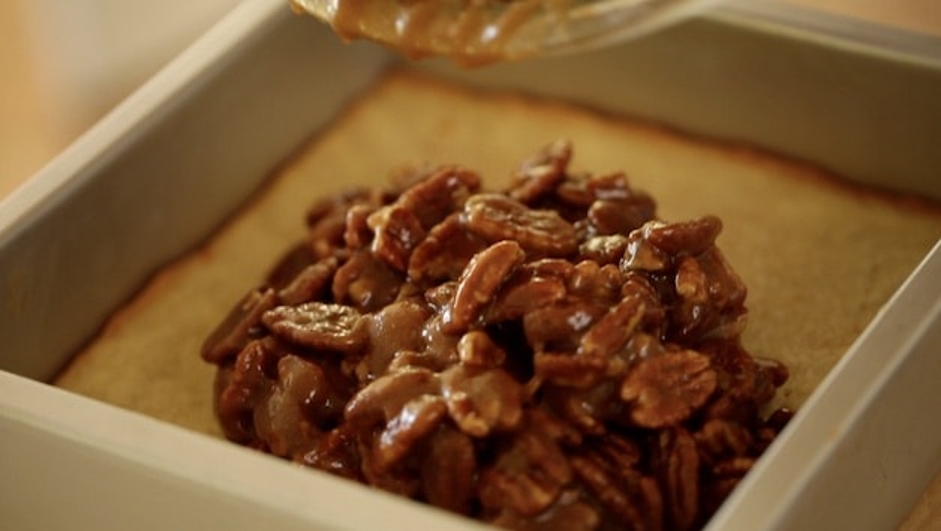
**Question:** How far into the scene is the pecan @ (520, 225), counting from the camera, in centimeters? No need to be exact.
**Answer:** 62

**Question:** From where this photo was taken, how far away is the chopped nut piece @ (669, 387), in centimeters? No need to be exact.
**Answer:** 58

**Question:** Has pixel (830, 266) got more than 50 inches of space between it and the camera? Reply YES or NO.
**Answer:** NO.

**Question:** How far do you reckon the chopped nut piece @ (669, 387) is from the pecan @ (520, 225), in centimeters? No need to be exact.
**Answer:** 7

